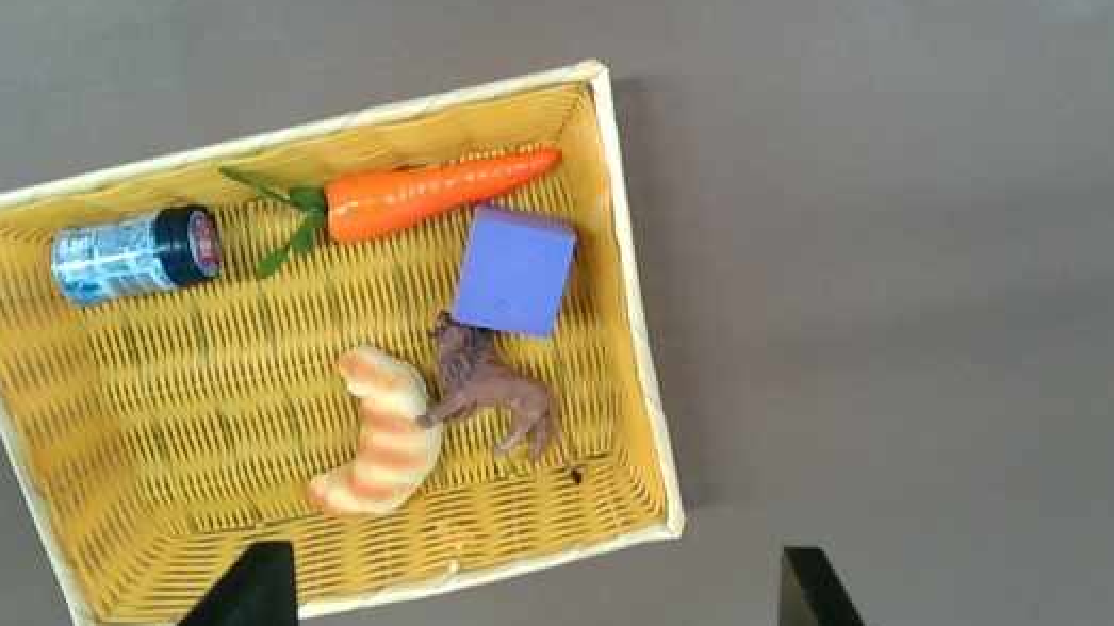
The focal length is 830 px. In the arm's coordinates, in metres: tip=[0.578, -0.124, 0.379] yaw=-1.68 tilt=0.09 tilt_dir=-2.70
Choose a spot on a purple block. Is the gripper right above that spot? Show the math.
Purple block: pixel (518, 256)
Spot straight below the gripper: (552, 267)
Offset right in the picture ≈ -0.019 m
Offset up in the picture ≈ 0.007 m
Picture right, in the arm's axes = (cos(yaw), sin(yaw)) = (cos(-1.68), sin(-1.68)) = (-0.109, -0.994)
Picture up, in the arm's axes = (-sin(yaw), cos(yaw)) = (0.994, -0.109)
Move = offset right × picture right + offset up × picture up = -0.019 × (-0.109, -0.994) + 0.007 × (0.994, -0.109) = (0.009, 0.018) m
New position = tip + move = (0.578, -0.124) + (0.009, 0.018) = (0.587, -0.106) m
Distance to move = √(0.009² + 0.018²) = 0.02012 m
Lined up (within 0.02 m)? 0.02012 ≥ 0.02, so no
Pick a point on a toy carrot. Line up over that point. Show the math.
Toy carrot: pixel (363, 207)
Spot straight below the gripper: (552, 267)
Offset right in the picture ≈ -0.109 m
Offset up in the picture ≈ 0.033 m
Picture right, in the arm's axes = (cos(yaw), sin(yaw)) = (cos(-1.68), sin(-1.68)) = (-0.109, -0.994)
Picture up, in the arm's axes = (-sin(yaw), cos(yaw)) = (0.994, -0.109)
Move = offset right × picture right + offset up × picture up = -0.109 × (-0.109, -0.994) + 0.033 × (0.994, -0.109) = (0.045, 0.105) m
New position = tip + move = (0.578, -0.124) + (0.045, 0.105) = (0.623, -0.019) m
Distance to move = √(0.045² + 0.105²) = 0.114 m
Lined up already (within 0.02 m)? 0.114 ≥ 0.02, so no
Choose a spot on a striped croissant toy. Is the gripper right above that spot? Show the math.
Striped croissant toy: pixel (399, 452)
Spot straight below the gripper: (552, 267)
Offset right in the picture ≈ -0.099 m
Offset up in the picture ≈ -0.123 m
Picture right, in the arm's axes = (cos(yaw), sin(yaw)) = (cos(-1.68), sin(-1.68)) = (-0.109, -0.994)
Picture up, in the arm's axes = (-sin(yaw), cos(yaw)) = (0.994, -0.109)
Move = offset right × picture right + offset up × picture up = -0.099 × (-0.109, -0.994) + (-0.123) × (0.994, -0.109) = (-0.111, 0.112) m
New position = tip + move = (0.578, -0.124) + (-0.111, 0.112) = (0.467, -0.012) m
Distance to move = √((-0.111)² + 0.112²) = 0.158 m
Lined up (within 0.02 m)? 0.158 ≥ 0.02, so no
